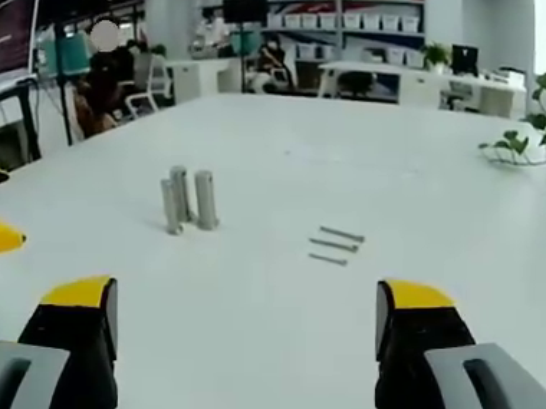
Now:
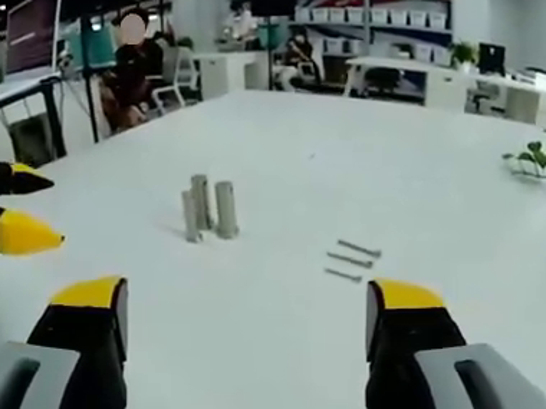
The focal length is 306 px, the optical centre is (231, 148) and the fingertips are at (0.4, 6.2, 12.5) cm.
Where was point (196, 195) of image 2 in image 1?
[175, 187]
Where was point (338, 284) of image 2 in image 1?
[323, 269]
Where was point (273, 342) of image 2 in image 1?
[262, 328]
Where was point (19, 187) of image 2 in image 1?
out of view
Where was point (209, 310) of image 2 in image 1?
[194, 300]
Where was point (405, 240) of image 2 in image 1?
[388, 225]
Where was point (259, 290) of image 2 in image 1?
[244, 278]
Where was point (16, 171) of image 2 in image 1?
out of view
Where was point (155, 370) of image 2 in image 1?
[147, 366]
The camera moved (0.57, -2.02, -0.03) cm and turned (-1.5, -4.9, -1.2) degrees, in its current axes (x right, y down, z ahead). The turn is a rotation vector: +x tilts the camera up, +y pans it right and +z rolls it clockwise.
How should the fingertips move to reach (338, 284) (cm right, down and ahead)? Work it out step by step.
Same point in image 1: (323, 269)
Lens distortion: too large to triangulate
Estimated depth ≈ 25.6 cm
Right of the camera ≈ 10.1 cm
Down from the camera ≈ 12.9 cm
From the fingertips = (right, down, depth) - fingertips = (10.1, 12.9, 25.6) - (0.4, 6.2, 12.5) = (9.7, 6.7, 13.1) cm
Between the fingers? no
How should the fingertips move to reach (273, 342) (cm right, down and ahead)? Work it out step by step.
Same point in image 1: (262, 328)
Lens distortion: too large to triangulate
Estimated depth ≈ 20.4 cm
Right of the camera ≈ 3.3 cm
Down from the camera ≈ 15.3 cm
From the fingertips = (right, down, depth) - fingertips = (3.3, 15.3, 20.4) - (0.4, 6.2, 12.5) = (2.9, 9.1, 7.9) cm
Between the fingers? no
